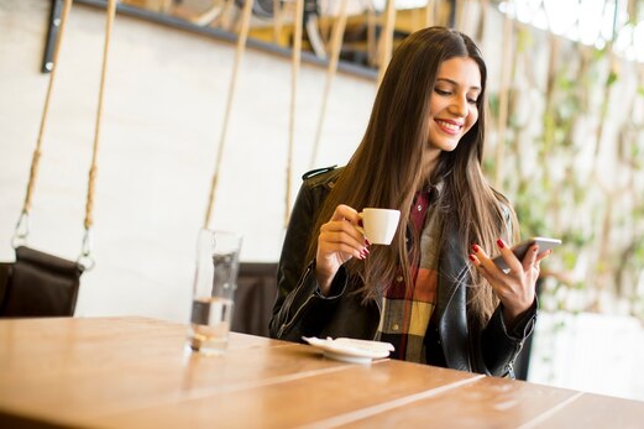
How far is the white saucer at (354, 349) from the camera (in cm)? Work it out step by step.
Edge pixels: (303, 340), (394, 349)
Real size ~ 14.6 cm
Size in pixels = sqrt((394 - 303)**2 + (349 - 340)**2) = 91 px
Focal length ~ 920 px
Distance from the camera = focal length * real size / size in pixels = 920 * 14.6 / 91 = 147.6 cm
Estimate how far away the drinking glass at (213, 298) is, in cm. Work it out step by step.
Edge pixels: (221, 230), (206, 353)
Real size ~ 17.2 cm
Size in pixels = sqrt((221 - 206)**2 + (353 - 230)**2) = 124 px
Distance from the camera = focal length * real size / size in pixels = 920 * 17.2 / 124 = 127.6 cm
